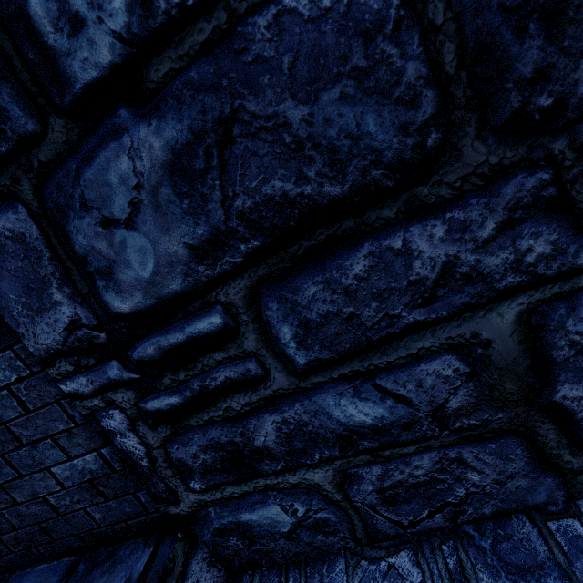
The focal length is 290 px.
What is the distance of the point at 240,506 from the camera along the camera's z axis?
4.51 ft

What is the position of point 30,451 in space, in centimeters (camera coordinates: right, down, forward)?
(-127, 78, 142)

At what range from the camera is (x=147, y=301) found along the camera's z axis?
3.50 feet

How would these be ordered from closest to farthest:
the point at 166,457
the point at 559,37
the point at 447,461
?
the point at 559,37 → the point at 447,461 → the point at 166,457

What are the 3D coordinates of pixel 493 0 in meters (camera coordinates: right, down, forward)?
(0.50, -0.73, 0.73)

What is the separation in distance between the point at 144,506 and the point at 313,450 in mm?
977

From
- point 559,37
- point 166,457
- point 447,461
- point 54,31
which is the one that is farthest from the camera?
point 166,457

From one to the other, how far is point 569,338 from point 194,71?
1459 mm

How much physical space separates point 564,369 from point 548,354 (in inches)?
3.4

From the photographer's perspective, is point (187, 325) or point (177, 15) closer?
point (177, 15)

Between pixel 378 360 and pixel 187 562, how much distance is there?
1334mm

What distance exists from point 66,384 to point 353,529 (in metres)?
1.45

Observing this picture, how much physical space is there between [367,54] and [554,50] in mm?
473

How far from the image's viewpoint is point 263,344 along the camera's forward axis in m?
1.09

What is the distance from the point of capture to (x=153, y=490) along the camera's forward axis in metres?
1.40

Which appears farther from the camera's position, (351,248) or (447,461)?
(447,461)

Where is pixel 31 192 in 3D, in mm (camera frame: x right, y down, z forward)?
(-865, -329, 970)

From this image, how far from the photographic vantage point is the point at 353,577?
1330 mm

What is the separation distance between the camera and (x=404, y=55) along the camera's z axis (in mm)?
775

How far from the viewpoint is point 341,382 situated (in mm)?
1114

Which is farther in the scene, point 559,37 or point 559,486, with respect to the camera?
point 559,486

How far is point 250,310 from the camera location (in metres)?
1.05

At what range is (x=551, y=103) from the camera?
79 centimetres
